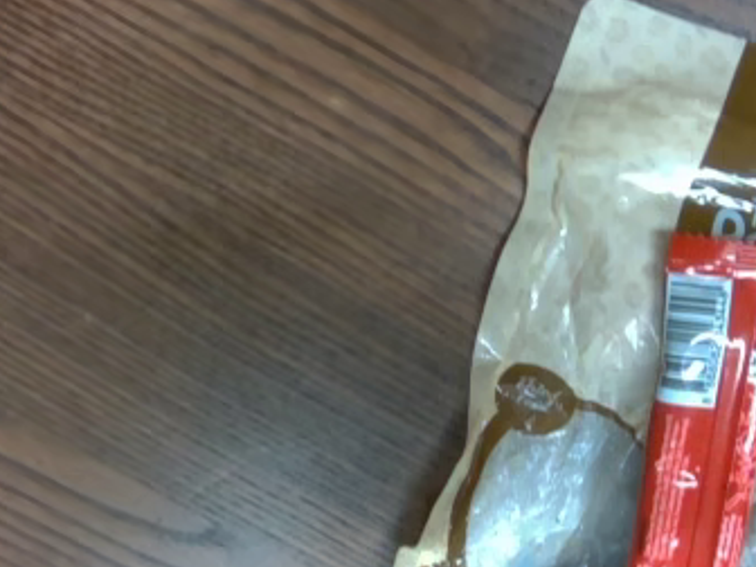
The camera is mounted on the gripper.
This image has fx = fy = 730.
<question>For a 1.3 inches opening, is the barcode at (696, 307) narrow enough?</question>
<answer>Yes.</answer>
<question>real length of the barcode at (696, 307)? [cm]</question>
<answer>3.2 centimeters.</answer>
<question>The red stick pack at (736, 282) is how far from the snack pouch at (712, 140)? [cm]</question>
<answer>3.8 centimeters.</answer>
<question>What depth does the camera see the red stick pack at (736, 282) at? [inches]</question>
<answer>7.0 inches.</answer>
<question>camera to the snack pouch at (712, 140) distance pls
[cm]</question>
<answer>18.6 centimeters.</answer>
